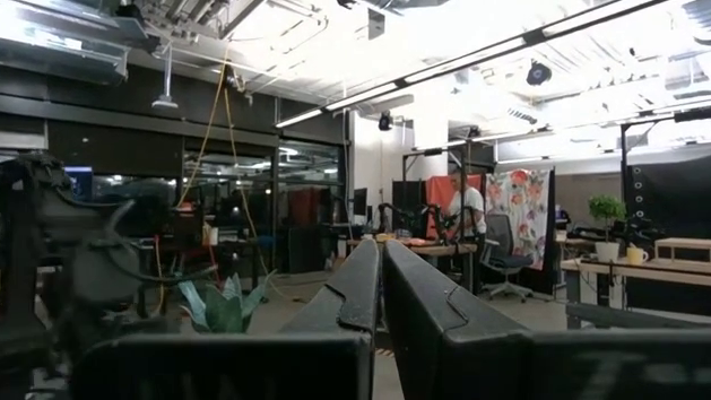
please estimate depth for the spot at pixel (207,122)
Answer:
467.5 centimetres.
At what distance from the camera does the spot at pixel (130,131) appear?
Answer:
413.8 centimetres.
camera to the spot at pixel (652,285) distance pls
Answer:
210.7 centimetres.
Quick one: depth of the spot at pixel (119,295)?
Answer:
39.1 centimetres.
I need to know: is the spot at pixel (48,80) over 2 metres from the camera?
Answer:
Yes.
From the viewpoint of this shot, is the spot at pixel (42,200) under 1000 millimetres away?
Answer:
Yes.
